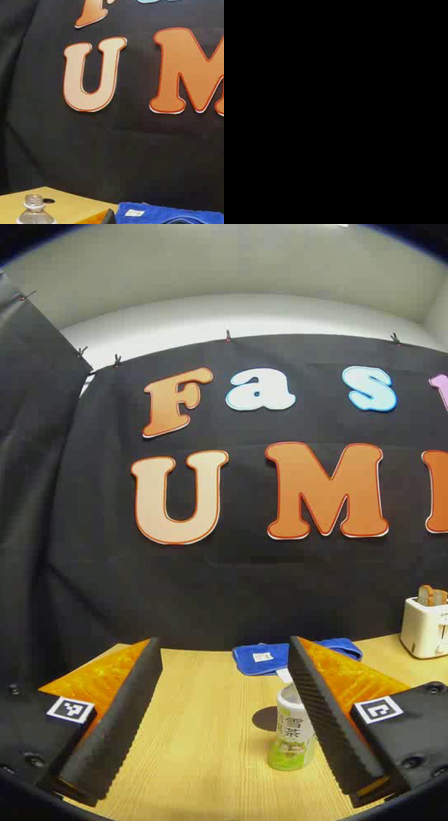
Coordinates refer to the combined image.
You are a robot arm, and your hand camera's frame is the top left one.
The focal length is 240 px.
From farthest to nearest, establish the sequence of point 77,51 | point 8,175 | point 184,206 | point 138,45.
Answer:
point 8,175, point 77,51, point 138,45, point 184,206

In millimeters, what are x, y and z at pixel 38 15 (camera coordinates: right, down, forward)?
(-464, -616, 1218)

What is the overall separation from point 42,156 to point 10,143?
232 millimetres

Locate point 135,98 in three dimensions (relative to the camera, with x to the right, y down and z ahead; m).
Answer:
(0.080, -0.052, 0.787)

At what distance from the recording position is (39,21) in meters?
1.189

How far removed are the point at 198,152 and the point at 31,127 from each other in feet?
2.450

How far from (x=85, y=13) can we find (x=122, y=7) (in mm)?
201

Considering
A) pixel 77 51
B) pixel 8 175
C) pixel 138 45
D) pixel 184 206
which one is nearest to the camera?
pixel 184 206

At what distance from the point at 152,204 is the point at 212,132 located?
1.147ft

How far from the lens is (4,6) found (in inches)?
41.45

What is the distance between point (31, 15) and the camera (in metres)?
1.226

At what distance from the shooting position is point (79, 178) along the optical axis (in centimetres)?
88.9

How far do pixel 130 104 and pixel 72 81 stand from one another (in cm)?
30.6

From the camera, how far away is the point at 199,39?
680mm

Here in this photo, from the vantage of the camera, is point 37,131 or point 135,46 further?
point 37,131

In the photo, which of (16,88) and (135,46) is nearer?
(135,46)

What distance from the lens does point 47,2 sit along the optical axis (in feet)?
4.005

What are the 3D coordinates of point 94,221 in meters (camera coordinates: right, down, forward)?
(-0.014, 0.074, 0.127)

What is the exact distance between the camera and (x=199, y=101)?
65.7cm

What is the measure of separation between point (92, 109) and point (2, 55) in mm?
617

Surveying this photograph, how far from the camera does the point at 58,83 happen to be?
998 mm

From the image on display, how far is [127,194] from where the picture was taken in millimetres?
781

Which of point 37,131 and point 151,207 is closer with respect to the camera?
point 151,207
